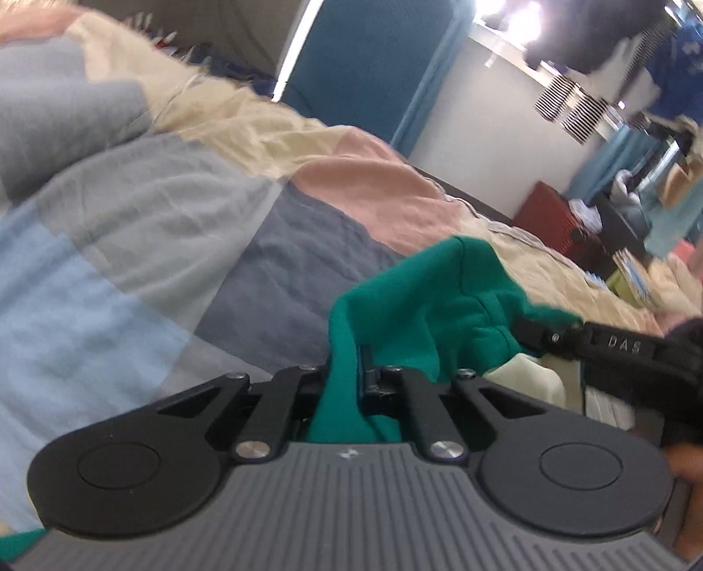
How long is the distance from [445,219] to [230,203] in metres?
0.23

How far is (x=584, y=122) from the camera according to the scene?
3.582 feet

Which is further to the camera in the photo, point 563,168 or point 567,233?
point 563,168

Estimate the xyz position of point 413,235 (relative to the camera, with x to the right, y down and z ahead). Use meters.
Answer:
(0.061, -0.041, 0.319)

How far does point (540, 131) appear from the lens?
1681 millimetres

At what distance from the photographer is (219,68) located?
72.3cm

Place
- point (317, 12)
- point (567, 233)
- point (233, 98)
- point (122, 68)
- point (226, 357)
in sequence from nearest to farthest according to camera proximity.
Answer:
point (226, 357) < point (122, 68) < point (233, 98) < point (317, 12) < point (567, 233)

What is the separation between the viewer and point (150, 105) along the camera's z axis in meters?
0.25

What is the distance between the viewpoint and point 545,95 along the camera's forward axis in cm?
136.3

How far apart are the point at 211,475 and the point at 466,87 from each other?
203.1cm

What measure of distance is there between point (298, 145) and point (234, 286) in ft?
0.64

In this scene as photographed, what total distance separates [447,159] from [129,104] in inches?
76.84

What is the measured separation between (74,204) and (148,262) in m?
0.09

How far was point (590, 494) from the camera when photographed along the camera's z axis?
0.04 metres

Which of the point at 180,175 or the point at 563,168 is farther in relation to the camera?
the point at 563,168

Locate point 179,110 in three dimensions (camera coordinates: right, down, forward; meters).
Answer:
(-0.185, -0.179, 0.287)

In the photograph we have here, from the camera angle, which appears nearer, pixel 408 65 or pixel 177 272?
pixel 177 272

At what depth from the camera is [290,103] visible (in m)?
0.89

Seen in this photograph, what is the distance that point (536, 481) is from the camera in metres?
0.04

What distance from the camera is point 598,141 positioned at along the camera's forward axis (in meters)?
1.61

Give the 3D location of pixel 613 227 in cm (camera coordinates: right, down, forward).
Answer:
(152.9, -28.8, 145.3)

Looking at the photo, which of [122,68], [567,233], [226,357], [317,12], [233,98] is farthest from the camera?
[567,233]

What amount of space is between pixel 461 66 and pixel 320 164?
1.74 metres
